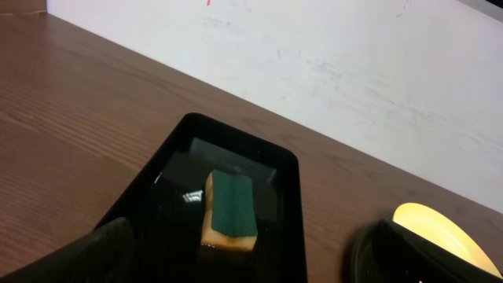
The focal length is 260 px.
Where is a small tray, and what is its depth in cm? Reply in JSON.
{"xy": [159, 203], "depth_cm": 28.8}
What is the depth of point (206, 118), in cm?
39.3
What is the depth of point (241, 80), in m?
0.598
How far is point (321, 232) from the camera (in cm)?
35.4
